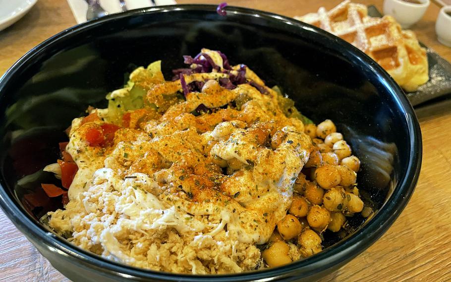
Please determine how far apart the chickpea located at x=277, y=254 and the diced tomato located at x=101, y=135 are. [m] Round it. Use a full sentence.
A string stretched from the chickpea located at x=277, y=254 to the diced tomato located at x=101, y=135 would measure 0.09 m.
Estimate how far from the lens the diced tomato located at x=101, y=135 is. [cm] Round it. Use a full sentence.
The depth of the diced tomato located at x=101, y=135 is 25 cm.
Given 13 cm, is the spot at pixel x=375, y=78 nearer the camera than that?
no
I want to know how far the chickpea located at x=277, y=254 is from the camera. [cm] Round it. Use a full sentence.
The chickpea located at x=277, y=254 appears at a camera distance of 23 cm.
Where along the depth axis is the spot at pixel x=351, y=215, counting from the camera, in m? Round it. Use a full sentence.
The depth of the spot at pixel x=351, y=215 is 0.25 m.
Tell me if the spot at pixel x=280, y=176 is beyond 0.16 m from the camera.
yes
